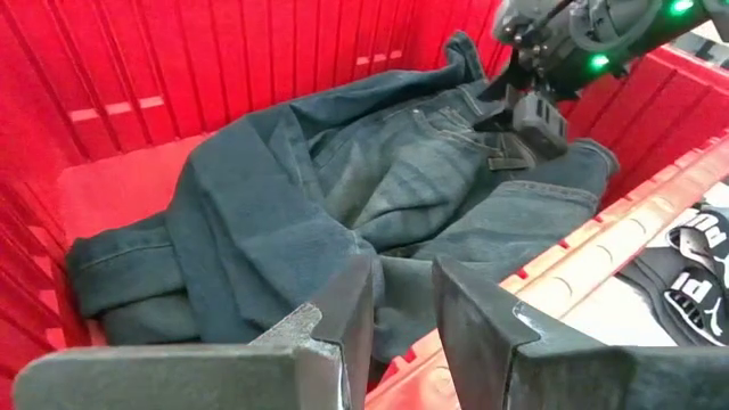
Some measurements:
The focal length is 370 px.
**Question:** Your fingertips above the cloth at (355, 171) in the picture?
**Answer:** no

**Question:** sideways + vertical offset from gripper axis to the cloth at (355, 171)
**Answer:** 2.4 centimeters left and 4.3 centimeters down

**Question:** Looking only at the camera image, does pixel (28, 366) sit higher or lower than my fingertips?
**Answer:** lower

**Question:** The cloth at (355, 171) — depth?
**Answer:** 39.7 centimeters

